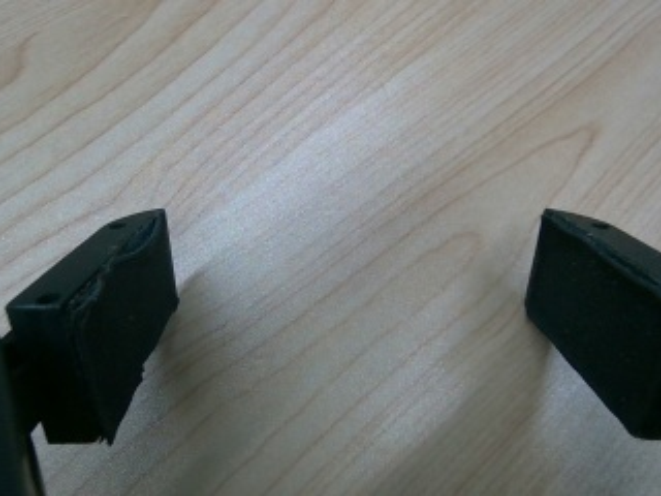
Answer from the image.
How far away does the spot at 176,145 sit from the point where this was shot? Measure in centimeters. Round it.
12 centimeters
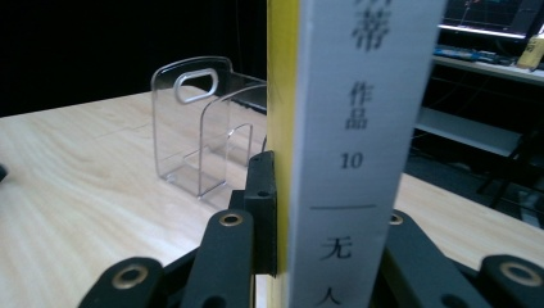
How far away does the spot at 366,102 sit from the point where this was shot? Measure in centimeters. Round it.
4 centimeters
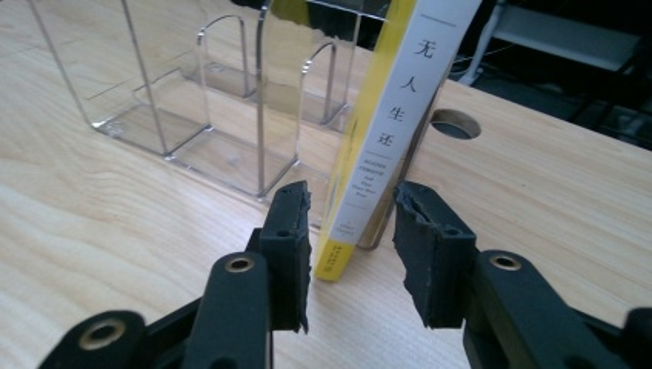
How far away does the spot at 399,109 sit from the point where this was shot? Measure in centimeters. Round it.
10 centimeters
